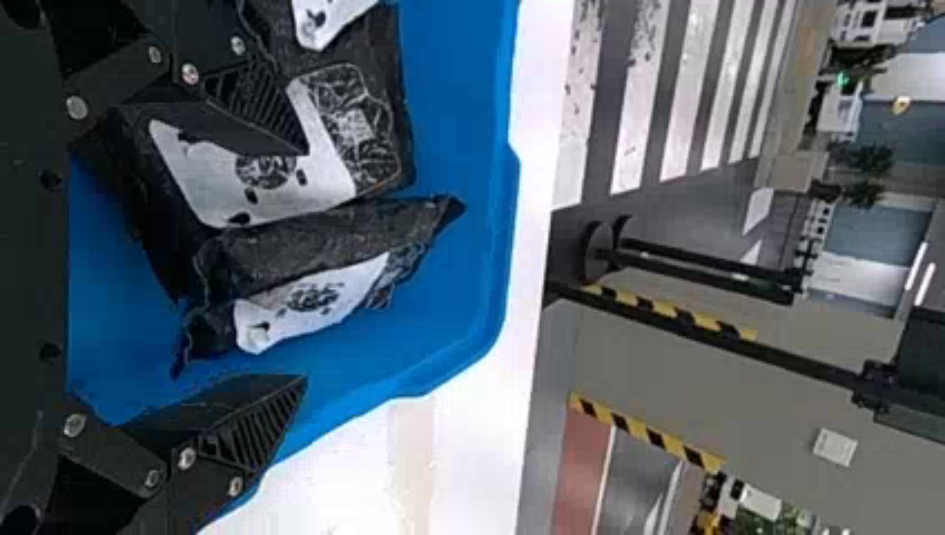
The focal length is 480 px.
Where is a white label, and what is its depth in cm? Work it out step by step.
Pixel: (306, 306)
Endpoints: (238, 331), (375, 279)
Apparent size = sqrt((375 - 238)**2 + (331 - 279)**2) = 147 px
Real size ~ 6.4 cm
Distance from the camera = focal length * real size / apparent size = 480 * 6.4 / 147 = 20.9 cm
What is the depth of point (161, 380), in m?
0.207
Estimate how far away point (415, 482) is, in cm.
39.9
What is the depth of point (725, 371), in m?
2.132
